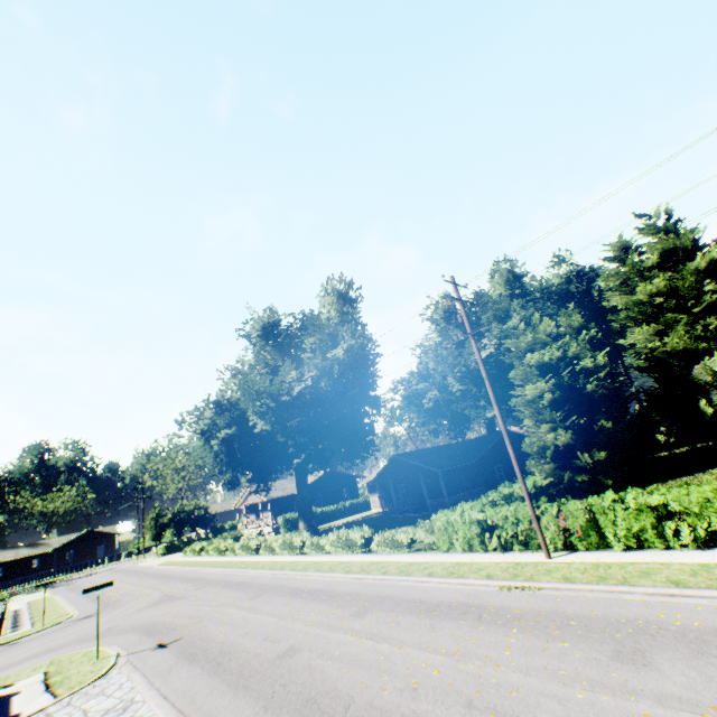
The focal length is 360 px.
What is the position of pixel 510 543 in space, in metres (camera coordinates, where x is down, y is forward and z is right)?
(8.04, 15.55, 6.58)

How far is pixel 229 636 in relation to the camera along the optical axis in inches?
503

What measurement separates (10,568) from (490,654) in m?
93.6

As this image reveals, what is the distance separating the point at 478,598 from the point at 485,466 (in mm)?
24681

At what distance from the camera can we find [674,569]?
9734 millimetres

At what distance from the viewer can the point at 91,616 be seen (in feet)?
71.2

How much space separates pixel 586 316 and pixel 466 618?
7029 centimetres

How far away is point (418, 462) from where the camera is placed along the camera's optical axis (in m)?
32.7

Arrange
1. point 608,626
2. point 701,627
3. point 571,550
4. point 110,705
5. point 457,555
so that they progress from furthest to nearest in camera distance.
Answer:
point 457,555 > point 571,550 > point 110,705 > point 608,626 > point 701,627

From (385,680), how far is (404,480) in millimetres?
36003

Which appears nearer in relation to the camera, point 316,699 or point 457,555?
point 316,699

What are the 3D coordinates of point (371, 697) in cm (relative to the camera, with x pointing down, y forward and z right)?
(693, 734, 26)

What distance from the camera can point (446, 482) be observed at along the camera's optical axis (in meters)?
37.1

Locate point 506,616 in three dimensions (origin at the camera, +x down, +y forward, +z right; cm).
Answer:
(685, 951, 394)

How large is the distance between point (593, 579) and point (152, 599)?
24.8 meters

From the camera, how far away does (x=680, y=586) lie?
8.76 metres

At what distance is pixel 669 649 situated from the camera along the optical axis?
6.73 meters

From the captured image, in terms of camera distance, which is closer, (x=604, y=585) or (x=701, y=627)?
(x=701, y=627)

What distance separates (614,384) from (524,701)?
116 ft

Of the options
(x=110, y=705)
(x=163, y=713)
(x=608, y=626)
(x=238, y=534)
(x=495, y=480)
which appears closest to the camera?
(x=608, y=626)

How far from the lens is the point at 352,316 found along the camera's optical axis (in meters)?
34.2

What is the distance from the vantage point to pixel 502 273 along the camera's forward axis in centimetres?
4394

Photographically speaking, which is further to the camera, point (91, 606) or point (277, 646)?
point (91, 606)
